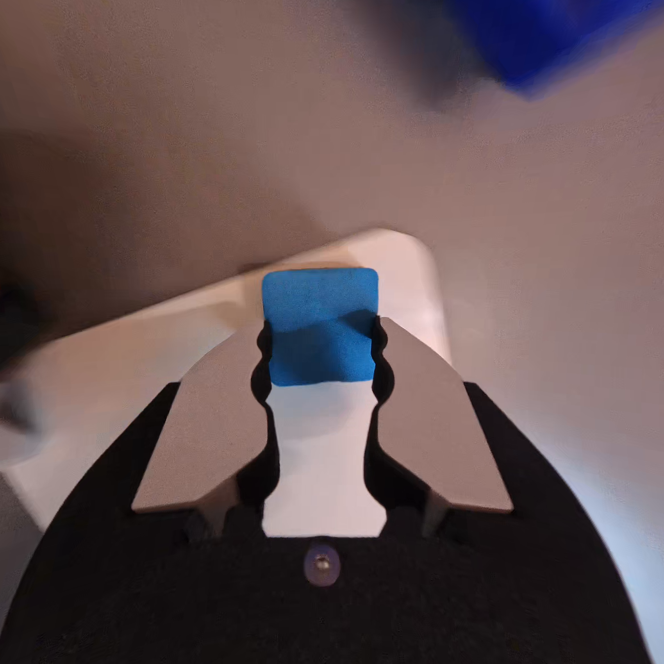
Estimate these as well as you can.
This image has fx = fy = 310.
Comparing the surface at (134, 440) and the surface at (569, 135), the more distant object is the surface at (569, 135).
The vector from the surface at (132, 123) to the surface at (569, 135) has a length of 19.5 cm.
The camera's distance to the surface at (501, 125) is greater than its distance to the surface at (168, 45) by 2.0 cm.
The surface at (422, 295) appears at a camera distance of 16.1 cm.
